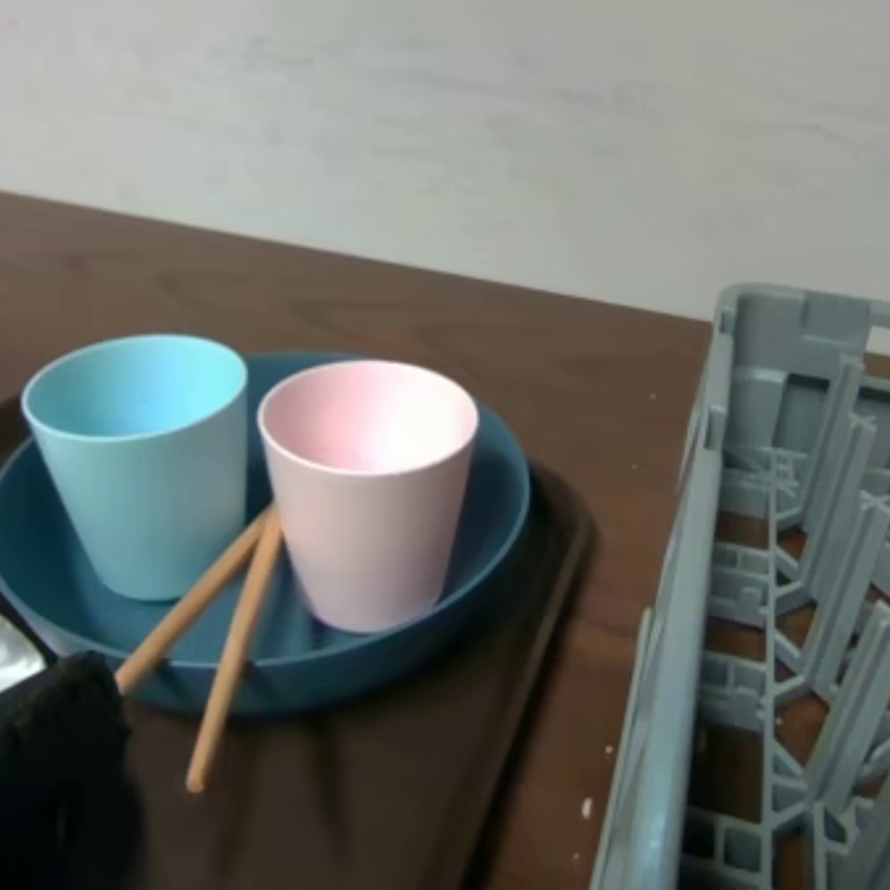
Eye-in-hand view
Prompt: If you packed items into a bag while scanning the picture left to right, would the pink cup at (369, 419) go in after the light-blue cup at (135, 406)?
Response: Yes

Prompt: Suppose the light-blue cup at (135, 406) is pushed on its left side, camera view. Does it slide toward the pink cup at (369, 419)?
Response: Yes

